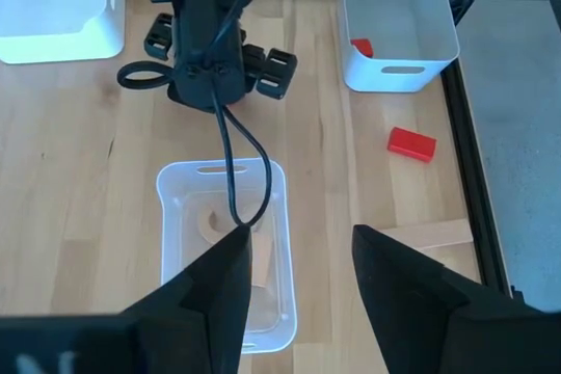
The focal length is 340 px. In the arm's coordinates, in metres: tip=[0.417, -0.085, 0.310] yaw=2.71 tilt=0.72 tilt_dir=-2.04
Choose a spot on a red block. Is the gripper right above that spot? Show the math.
Red block: at (409, 143)
Where the gripper would land: (272, 294)
Error right in the image: about 0.188 m
Error up in the image: about 0.198 m
Image right, in the arm's axes = (cos(yaw), sin(yaw)) = (cos(2.71), sin(2.71)) = (-0.908, 0.418)
Image up, in the arm's axes = (-sin(yaw), cos(yaw)) = (-0.418, -0.908)
Move = error right * image right + error up * image up = 0.188 * (-0.908, 0.418) + 0.198 * (-0.418, -0.908) = (-0.253, -0.101) m
Goal = tip + move = (0.417, -0.085) + (-0.253, -0.101) = (0.164, -0.186) m
Length of the move = sqrt((-0.253)^2 + (-0.101)^2) = 0.272 m
Lined up (within 0.02 m)? 0.272 >= 0.02, so no
